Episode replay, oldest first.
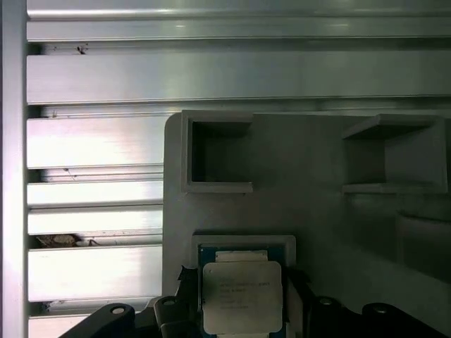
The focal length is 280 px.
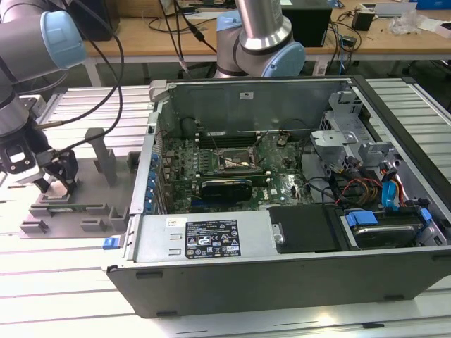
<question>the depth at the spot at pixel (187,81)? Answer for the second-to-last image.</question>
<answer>The spot at pixel (187,81) appears at a camera distance of 6.9 inches.</answer>
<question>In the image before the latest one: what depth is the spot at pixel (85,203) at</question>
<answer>Relative to the camera, the spot at pixel (85,203) sits at a depth of 6.7 inches.</answer>
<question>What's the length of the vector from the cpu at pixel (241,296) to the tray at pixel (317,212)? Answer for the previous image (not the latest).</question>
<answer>distance from the cpu at pixel (241,296) to the tray at pixel (317,212) is roughly 2.6 inches</answer>
